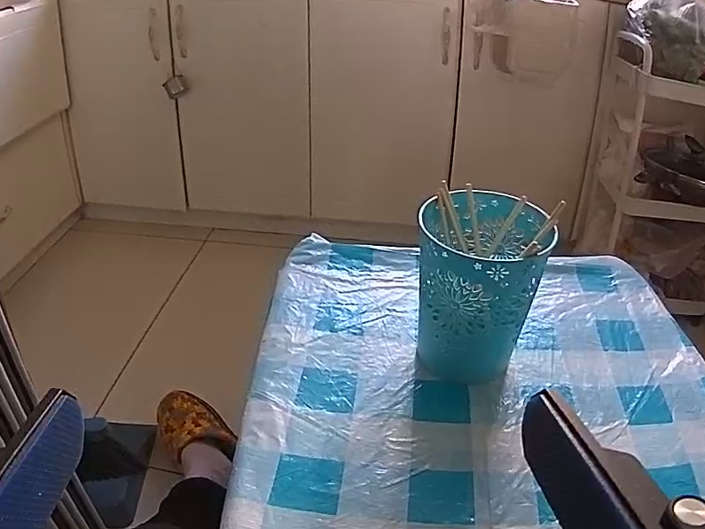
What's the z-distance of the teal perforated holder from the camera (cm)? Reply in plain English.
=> Depth: 45.4 centimeters.
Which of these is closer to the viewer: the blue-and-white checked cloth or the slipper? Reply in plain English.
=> It looks like the blue-and-white checked cloth is nearer.
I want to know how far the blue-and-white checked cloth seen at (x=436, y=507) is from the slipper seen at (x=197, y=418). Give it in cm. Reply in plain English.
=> It comes to 60.9 centimeters.
